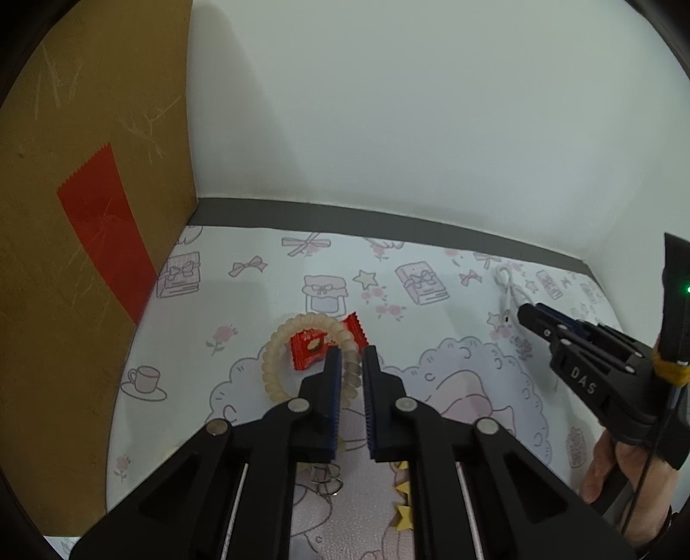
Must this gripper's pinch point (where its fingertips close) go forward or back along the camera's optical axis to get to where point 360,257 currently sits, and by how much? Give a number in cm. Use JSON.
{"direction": "forward", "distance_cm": 8.7}

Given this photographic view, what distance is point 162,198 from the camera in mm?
149

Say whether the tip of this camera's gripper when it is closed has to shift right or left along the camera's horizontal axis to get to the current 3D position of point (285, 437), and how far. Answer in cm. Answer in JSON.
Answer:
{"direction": "left", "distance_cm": 1.8}

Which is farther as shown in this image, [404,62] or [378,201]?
[378,201]

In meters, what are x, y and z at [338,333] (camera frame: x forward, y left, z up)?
(0.137, 0.007, -0.026)

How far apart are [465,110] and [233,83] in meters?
0.20

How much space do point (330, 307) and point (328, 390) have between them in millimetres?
96

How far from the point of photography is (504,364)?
6.86 inches

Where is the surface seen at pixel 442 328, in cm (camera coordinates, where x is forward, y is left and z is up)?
(18.6, -6.7, -3.2)

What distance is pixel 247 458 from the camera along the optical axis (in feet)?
0.20

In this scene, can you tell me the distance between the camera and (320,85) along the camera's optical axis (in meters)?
0.17

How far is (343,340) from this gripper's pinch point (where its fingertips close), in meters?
0.008

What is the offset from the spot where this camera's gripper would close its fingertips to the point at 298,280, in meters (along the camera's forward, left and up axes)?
(0.059, 0.038, 0.038)

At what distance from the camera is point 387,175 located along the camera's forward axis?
239 millimetres

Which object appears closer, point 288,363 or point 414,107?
point 288,363

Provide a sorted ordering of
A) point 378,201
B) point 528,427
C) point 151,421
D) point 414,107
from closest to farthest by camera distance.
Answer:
1. point 151,421
2. point 528,427
3. point 414,107
4. point 378,201

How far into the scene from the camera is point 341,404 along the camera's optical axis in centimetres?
13.1

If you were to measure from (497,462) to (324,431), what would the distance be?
5.0cm

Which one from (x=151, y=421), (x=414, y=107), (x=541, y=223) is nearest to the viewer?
(x=151, y=421)

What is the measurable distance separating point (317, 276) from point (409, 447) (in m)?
0.15

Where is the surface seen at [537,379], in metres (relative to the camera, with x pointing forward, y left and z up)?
(0.169, -0.155, -0.078)

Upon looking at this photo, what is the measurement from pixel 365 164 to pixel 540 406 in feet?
0.85

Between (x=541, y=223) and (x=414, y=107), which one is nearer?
(x=414, y=107)

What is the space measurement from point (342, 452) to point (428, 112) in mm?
258

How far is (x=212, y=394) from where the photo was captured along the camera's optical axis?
125 mm

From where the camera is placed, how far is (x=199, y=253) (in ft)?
0.61

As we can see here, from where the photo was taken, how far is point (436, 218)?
28.1 cm
